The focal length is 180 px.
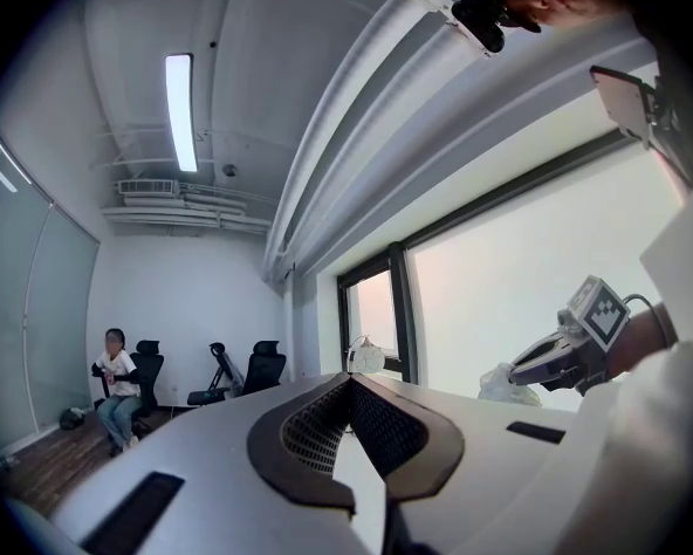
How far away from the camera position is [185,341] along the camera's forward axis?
1.854 metres

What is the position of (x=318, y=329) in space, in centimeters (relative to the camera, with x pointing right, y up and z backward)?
(-28.9, -54.5, -178.9)

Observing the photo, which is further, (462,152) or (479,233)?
(479,233)

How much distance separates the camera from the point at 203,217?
2083 millimetres

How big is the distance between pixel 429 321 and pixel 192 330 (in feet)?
9.378

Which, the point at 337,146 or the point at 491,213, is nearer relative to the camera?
the point at 491,213

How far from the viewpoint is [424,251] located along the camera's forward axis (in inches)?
46.19

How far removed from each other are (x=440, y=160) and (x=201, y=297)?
9.862 ft

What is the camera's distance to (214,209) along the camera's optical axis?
207.0cm

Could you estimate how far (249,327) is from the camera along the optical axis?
93.47 inches

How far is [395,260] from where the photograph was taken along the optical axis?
126.7cm

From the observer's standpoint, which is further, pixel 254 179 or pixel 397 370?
pixel 254 179

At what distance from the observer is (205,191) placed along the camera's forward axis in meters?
2.070

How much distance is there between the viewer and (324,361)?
1.733m

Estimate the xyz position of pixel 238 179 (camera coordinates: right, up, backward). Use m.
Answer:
(-1.540, 1.413, -2.145)

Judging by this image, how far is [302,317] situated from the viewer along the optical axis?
2.323 m

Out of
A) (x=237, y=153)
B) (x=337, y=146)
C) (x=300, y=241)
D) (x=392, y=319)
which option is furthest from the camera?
(x=237, y=153)

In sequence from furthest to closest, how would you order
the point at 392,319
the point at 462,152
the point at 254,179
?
the point at 254,179 > the point at 392,319 > the point at 462,152

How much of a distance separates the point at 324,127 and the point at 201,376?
3014 millimetres

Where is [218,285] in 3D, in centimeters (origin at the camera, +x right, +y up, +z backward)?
(-189.5, -9.5, -229.3)

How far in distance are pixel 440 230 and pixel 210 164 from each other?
9.360ft

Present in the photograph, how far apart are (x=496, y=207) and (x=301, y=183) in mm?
1071

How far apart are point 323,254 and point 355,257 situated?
438mm
